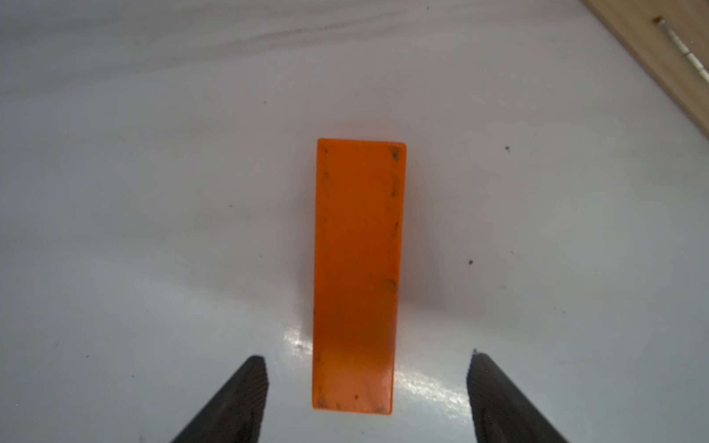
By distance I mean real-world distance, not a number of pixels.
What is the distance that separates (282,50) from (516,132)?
8.8cm

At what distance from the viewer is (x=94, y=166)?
0.120 metres

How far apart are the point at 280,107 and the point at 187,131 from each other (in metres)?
0.037

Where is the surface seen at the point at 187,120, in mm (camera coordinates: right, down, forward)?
(-63, -36, 113)

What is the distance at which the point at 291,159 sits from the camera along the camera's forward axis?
111mm

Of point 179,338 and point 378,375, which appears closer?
point 378,375

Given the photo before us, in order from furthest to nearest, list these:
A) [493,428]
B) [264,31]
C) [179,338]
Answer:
[179,338] > [264,31] > [493,428]

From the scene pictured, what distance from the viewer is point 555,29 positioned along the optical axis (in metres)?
0.094

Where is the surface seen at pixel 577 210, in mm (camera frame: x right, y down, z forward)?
(80, -4, 103)

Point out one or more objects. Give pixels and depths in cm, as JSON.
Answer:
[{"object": "table", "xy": [132, 176], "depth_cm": 11.9}, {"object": "loose orange plank", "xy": [357, 245], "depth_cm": 10.0}]

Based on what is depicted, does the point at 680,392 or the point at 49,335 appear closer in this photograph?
the point at 680,392

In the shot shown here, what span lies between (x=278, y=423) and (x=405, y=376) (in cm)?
5.7

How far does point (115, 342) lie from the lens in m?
0.132

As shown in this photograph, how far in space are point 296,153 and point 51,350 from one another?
5.23 inches

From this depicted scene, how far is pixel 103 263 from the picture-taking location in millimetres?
126

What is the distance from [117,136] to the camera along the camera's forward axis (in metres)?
0.117

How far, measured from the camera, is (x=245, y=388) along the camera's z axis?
8.3cm

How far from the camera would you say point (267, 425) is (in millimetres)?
130
